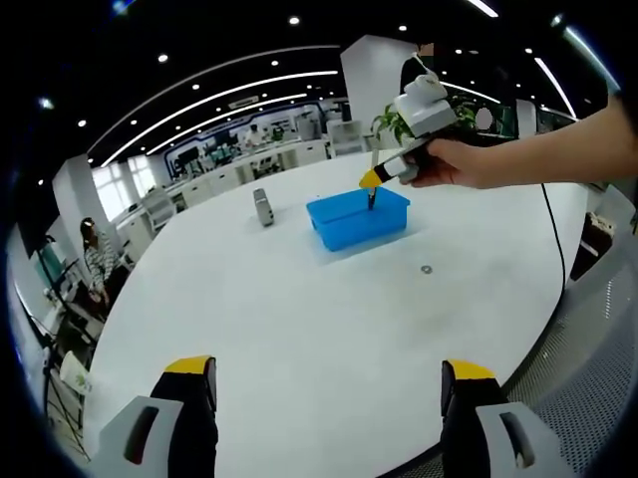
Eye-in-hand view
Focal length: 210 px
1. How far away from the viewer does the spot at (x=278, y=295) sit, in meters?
0.286
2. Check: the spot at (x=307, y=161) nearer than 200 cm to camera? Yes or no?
No.
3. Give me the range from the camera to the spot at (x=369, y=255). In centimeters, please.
32.3
